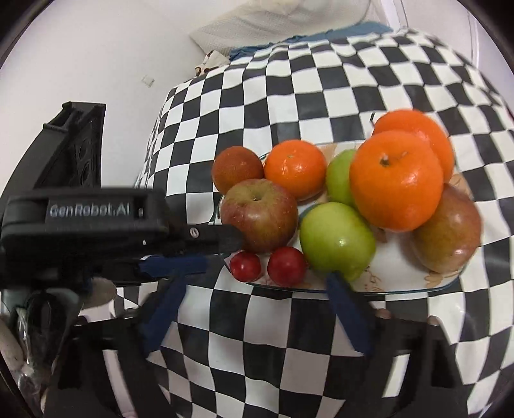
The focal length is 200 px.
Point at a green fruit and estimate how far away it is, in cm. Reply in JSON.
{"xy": [336, 238], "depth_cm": 12.0}
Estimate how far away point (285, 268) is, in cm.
14.0
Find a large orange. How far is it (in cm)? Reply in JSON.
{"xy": [395, 170], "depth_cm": 8.2}
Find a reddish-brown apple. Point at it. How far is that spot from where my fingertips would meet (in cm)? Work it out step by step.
Where the fingertips would meet: at (256, 273), depth ≈ 12.9 cm
Reddish-brown apple: at (259, 208), depth ≈ 14.7 cm
Forward = object depth − fingertip depth = 14.7 − 12.9 = 1.8 cm
Right of the fingertips ≈ 0.2 cm
Down from the fingertips ≈ -4.4 cm
Total distance = √(forward² + right² + down²) = √(1.8² + 0.2² + (-4.4)²) = 4.8 cm
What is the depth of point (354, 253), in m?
0.116
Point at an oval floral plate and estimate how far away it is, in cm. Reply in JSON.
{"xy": [395, 270], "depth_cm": 12.7}
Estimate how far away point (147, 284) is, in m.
0.212
